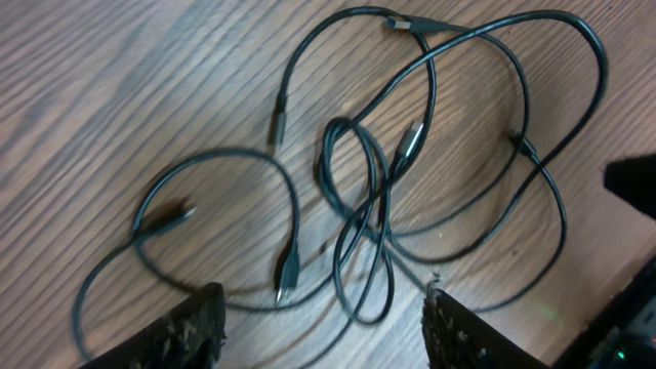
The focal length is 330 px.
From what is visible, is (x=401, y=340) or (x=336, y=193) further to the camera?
(x=401, y=340)

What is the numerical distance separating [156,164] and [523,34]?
0.309 m

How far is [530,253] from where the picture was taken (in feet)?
1.077

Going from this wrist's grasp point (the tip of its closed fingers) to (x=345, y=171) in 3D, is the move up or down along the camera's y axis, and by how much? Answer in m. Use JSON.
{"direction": "up", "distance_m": 0.044}

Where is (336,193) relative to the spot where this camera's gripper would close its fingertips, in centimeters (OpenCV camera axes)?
(0.7, -2.8, 16.0)

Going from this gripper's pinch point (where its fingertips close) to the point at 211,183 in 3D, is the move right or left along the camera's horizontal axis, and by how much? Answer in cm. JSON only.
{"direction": "left", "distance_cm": 8.0}

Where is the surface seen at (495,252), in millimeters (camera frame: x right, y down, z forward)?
(158, 64, 315)

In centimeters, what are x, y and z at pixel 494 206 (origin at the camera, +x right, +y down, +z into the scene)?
(15.2, 1.9, 30.4)

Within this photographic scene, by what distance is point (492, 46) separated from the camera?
0.275m

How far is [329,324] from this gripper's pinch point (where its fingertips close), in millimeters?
198

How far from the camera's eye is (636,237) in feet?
1.217

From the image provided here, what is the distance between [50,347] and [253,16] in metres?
0.257

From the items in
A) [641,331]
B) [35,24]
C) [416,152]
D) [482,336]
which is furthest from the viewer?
[641,331]

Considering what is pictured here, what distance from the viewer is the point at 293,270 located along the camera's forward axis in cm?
25.4

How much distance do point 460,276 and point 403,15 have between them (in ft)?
0.752

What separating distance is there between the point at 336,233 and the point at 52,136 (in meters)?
0.196

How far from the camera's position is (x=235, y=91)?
0.224 m

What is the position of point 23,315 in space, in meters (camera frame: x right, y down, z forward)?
(-0.195, 0.083, 0.210)

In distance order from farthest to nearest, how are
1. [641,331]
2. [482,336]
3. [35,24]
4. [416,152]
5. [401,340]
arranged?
1. [641,331]
2. [401,340]
3. [416,152]
4. [35,24]
5. [482,336]

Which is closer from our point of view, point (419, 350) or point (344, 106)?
point (344, 106)

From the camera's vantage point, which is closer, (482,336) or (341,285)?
(482,336)

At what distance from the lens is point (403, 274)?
0.288 meters

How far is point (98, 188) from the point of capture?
0.691 ft

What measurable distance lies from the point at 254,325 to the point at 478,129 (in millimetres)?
244

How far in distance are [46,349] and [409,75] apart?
318 mm

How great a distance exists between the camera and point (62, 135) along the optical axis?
0.200 m

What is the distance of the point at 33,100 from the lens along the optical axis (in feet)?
0.635
